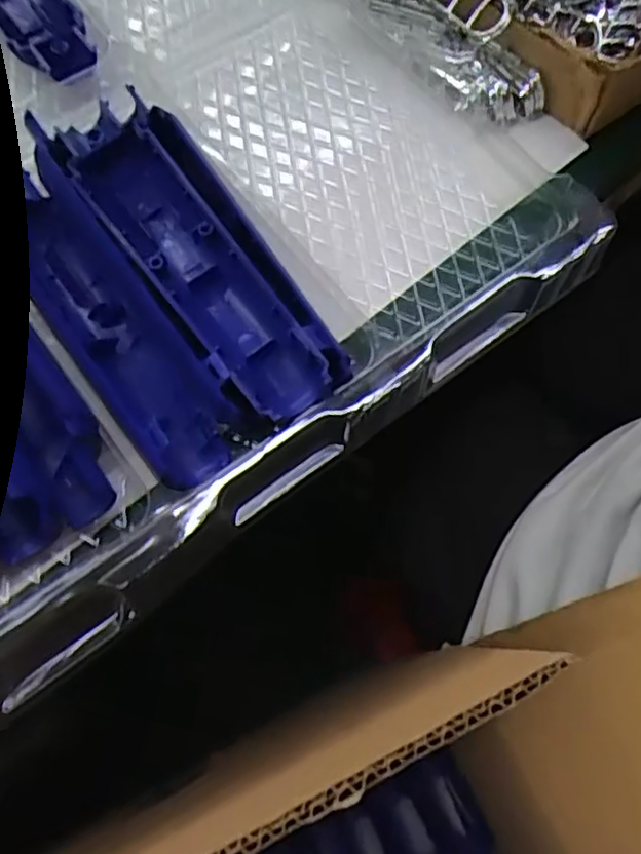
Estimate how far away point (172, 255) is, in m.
0.266
